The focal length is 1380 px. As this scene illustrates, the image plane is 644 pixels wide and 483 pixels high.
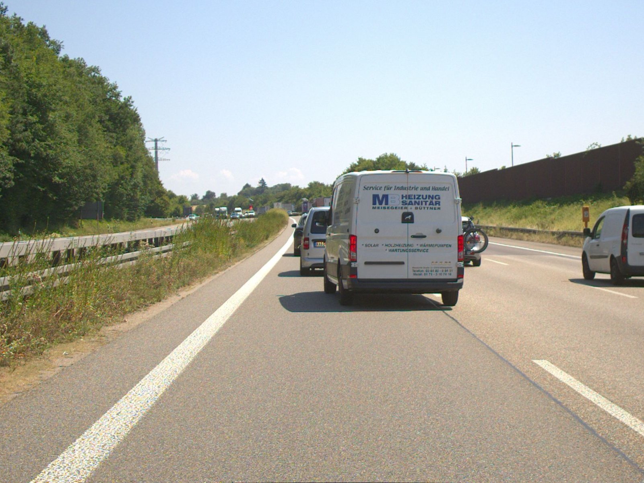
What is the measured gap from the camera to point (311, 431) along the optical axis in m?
9.97

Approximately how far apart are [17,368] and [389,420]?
488 cm

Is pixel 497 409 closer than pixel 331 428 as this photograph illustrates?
No

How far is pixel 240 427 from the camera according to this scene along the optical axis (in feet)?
33.2

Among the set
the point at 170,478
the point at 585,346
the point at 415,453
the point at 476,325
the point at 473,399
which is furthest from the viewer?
the point at 476,325

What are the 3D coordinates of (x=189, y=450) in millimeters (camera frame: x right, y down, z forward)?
(-883, 1380, 9190)

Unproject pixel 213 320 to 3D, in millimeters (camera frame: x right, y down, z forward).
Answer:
(-1582, 1151, 20121)

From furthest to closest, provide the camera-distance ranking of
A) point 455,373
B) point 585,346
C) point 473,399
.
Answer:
point 585,346 → point 455,373 → point 473,399

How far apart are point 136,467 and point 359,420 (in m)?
2.47

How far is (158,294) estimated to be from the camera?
24151mm

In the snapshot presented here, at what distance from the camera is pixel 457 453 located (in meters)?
9.12

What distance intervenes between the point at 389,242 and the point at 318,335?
3.83 meters

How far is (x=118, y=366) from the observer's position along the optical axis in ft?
46.6

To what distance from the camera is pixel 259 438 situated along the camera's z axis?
9771 mm

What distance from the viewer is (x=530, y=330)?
1883 centimetres

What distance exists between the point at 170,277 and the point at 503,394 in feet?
48.7

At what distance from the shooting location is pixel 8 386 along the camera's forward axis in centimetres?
1261

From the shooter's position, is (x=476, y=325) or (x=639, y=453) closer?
(x=639, y=453)

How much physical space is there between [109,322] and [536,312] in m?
7.30

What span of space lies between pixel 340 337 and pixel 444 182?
4.78m

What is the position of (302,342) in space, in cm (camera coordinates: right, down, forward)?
(-24, 124, 1710)

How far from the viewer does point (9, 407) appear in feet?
37.5
